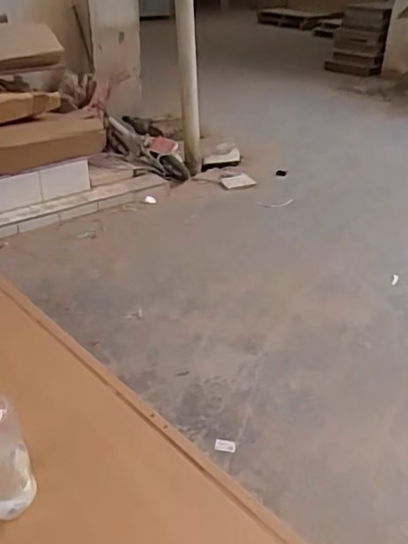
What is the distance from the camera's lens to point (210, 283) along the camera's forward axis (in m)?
2.36

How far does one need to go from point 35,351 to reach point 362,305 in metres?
1.54

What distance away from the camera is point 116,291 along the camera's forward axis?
2.28 m

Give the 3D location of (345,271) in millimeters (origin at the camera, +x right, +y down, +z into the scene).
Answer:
(616, -1, 2351)

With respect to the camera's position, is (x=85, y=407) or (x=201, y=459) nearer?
(x=201, y=459)

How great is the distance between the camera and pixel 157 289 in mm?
2310

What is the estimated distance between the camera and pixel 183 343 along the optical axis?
1.90 m

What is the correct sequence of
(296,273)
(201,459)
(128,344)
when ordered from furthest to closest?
(296,273) > (128,344) > (201,459)

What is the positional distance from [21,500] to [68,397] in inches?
8.53

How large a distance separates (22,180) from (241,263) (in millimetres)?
1115

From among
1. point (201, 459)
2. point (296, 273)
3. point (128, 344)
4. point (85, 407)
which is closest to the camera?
point (201, 459)

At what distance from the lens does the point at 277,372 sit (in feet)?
5.87

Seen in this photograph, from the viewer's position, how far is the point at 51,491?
0.71m

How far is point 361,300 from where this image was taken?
7.264ft

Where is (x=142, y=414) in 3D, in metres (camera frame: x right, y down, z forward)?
(-0.096, 0.225, 0.838)

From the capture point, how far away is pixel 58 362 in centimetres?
94.8

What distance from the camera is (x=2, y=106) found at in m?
2.42

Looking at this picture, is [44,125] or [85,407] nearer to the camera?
[85,407]

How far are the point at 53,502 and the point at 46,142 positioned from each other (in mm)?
2214

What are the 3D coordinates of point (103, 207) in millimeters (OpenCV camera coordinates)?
(-524, -338, 2806)

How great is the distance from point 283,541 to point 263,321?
1351mm

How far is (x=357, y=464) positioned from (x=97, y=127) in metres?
2.12

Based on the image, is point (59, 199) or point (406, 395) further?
point (59, 199)
